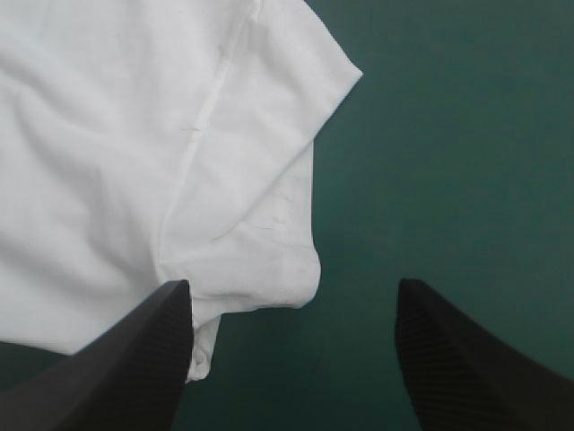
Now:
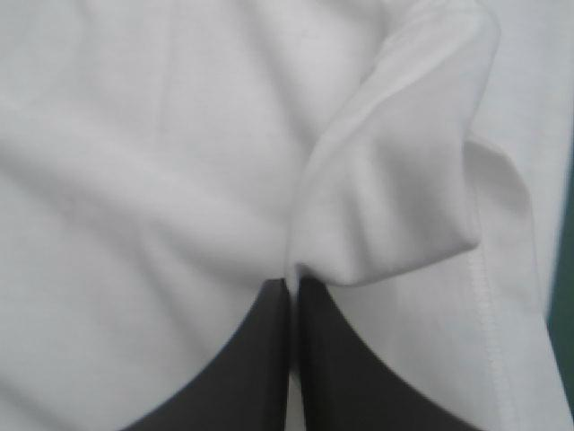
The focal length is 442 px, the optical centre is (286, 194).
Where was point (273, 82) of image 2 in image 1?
[135, 20]
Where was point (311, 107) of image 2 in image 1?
[158, 38]
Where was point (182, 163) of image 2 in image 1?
[69, 64]
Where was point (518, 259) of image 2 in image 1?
[265, 135]
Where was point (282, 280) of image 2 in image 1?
on the gripper
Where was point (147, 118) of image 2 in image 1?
[45, 32]
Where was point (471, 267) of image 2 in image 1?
[241, 137]
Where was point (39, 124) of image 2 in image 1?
out of view
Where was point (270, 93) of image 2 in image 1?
[132, 27]
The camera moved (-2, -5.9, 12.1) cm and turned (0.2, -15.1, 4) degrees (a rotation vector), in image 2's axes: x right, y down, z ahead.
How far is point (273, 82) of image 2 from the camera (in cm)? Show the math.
Same point in image 1: (135, 20)
Lens distortion: small
Corrected for the turn = (135, 20) rotated by (-0.2, 15.1, -4) degrees = (246, 38)
Parallax in y = 38 − 82 = -44 px
Pixels from centre = 38 − 194 = -156 px
Depth = (focal length × move down − pixels from centre × move ahead) / parallax = (442 × (-5.9) − (-156) × 12.1) / (-44) = (-2607.8 − (-1887.6)) / (-44) = -720.2 / (-44) = 16.4 cm
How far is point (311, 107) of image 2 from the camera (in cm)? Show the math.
Same point in image 1: (158, 38)
Lens distortion: small
Corrected for the turn = (158, 38) rotated by (-0.2, 15.1, -4) degrees = (268, 51)
Parallax in y = 51 − 107 = -56 px
Pixels from centre = 51 − 194 = -143 px
Depth = (focal length × move down − pixels from centre × move ahead) / parallax = (442 × (-5.9) − (-143) × 12.1) / (-56) = (-2607.8 − (-1730.3)) / (-56) = -877.5 / (-56) = 15.7 cm
